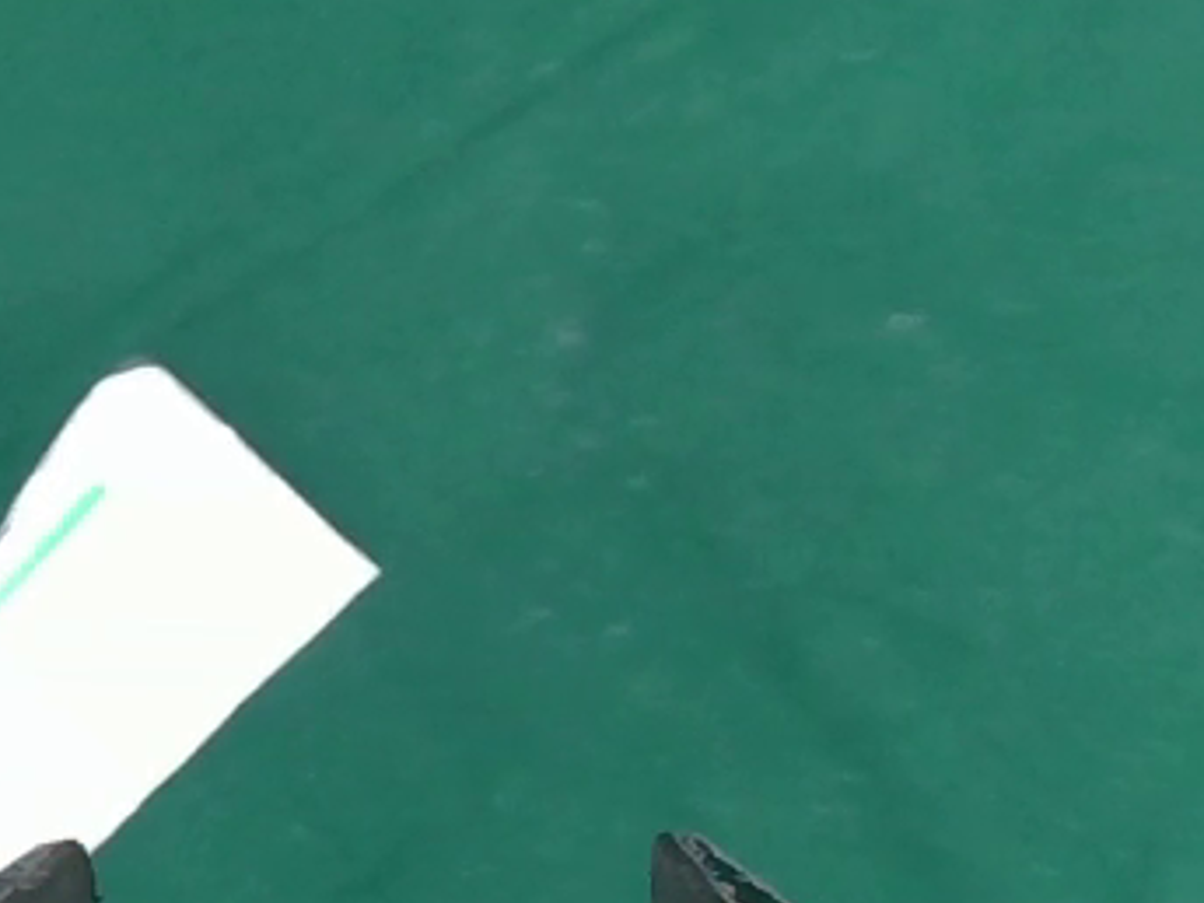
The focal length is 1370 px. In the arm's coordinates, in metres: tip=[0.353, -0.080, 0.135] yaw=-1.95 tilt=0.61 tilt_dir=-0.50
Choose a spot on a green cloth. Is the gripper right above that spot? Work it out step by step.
Green cloth: pixel (883, 285)
Spot straight below the gripper: (344, 616)
Error right in the picture ≈ 0.101 m
Error up in the picture ≈ 0.062 m
Picture right, in the arm's axes = (cos(yaw), sin(yaw)) = (cos(-1.95), sin(-1.95)) = (-0.370, -0.929)
Picture up, in the arm's axes = (-sin(yaw), cos(yaw)) = (0.929, -0.370)
Move = error right * picture right + error up * picture up = 0.101 * (-0.370, -0.929) + 0.062 * (0.929, -0.370) = (0.020, -0.117) m
New position = tip + move = (0.353, -0.080) + (0.020, -0.117) = (0.373, -0.197) m
Length of the move = sqrt(0.020^2 + (-0.117)^2) = 0.119 m
Lined up (within 0.02 m)? 0.119 >= 0.02, so no
